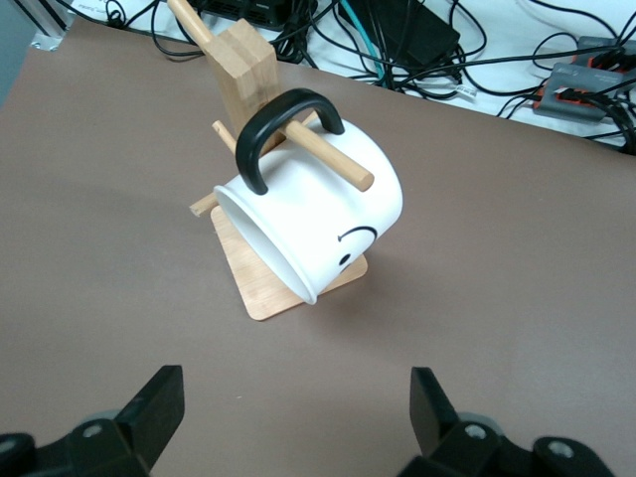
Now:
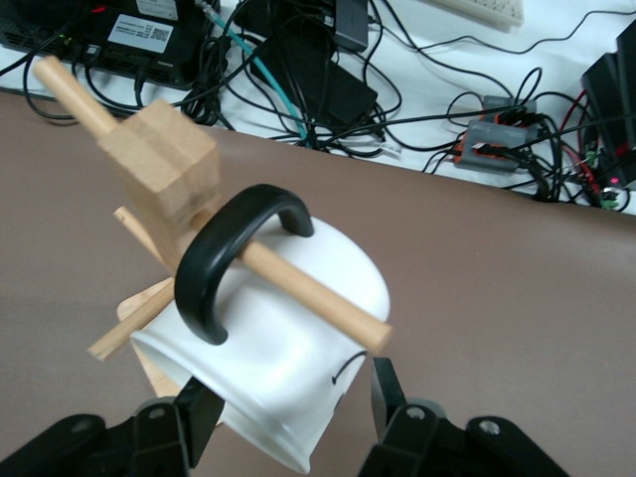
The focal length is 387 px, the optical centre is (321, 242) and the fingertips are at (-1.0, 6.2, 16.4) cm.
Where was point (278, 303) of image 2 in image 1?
[311, 172]
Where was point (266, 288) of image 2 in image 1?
[304, 160]
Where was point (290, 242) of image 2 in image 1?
[325, 132]
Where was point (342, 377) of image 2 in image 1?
[347, 239]
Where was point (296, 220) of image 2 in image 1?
[330, 119]
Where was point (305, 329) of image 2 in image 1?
[325, 191]
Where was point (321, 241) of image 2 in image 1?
[350, 133]
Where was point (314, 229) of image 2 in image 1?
[344, 128]
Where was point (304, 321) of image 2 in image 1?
[326, 186]
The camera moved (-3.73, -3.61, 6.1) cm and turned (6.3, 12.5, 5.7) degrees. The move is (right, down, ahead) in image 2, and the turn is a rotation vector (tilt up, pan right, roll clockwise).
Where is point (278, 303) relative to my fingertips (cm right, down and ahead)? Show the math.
In image 1: (311, 172)
Lens distortion: small
Without the rotation = (311, 172) rotated by (-6.3, -12.5, -5.7) degrees = (220, 219)
Parallax in y = 219 - 303 = -84 px
Pixels from centre = 219 - 242 = -23 px
Depth = (focal length × move down - pixels from centre × move ahead) / parallax = (387 × (-3.61) - (-23) × 6.1) / (-84) = (-1397.07 - (-140.3)) / (-84) = -1256.77 / (-84) = 15.0 cm
Right of the camera = (x - centre x) × depth / focal length = (278 - 321) × 15.0 / 387 = -1.7 cm
Down from the camera = (y - centre y) × depth / focal length = (303 - 242) × 15.0 / 387 = 2.4 cm
From the fingertips = (right, down, depth) - fingertips = (-1.7, 2.4, 15.0) - (-1.0, 6.2, 16.4) = (-0.7, -3.8, -1.4) cm
Is that point where the fingertips would close? no
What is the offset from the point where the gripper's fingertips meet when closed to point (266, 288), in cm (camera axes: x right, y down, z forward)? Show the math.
In image 1: (304, 160)
Lens distortion: small
Without the rotation = (304, 160) rotated by (-6.3, -12.5, -5.7) degrees = (212, 208)
Parallax in y = 208 - 288 = -80 px
Pixels from centre = 208 - 242 = -34 px
Depth = (focal length × move down - pixels from centre × move ahead) / parallax = (387 × (-3.61) - (-34) × 6.1) / (-80) = (-1397.07 - (-207.4)) / (-80) = -1189.67 / (-80) = 14.9 cm
Right of the camera = (x - centre x) × depth / focal length = (266 - 321) × 14.9 / 387 = -2.1 cm
Down from the camera = (y - centre y) × depth / focal length = (288 - 242) × 14.9 / 387 = 1.8 cm
From the fingertips = (right, down, depth) - fingertips = (-2.1, 1.8, 14.9) - (-1.0, 6.2, 16.4) = (-1.1, -4.4, -1.5) cm
Is that point where the fingertips would close? no
